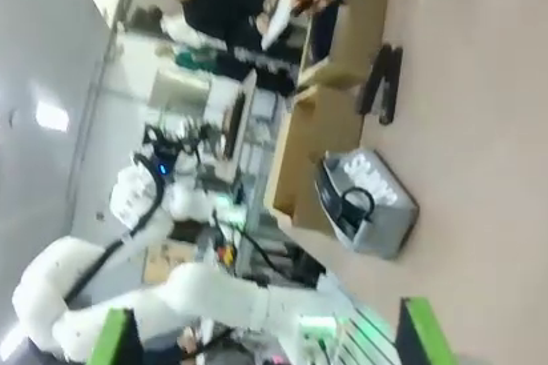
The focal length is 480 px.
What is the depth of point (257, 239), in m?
2.698
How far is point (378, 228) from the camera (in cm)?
53.4
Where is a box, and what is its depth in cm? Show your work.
Location: (322, 123)
Edge pixels: (294, 227), (332, 89)
Apparent size = √((332 - 294)² + (227 - 89)²) = 143 px
Actual size ≈ 23.4 cm
Distance from the camera = focal length × actual size / apparent size = 480 × 23.4 / 143 = 78.5 cm
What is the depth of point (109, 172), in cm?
541.2
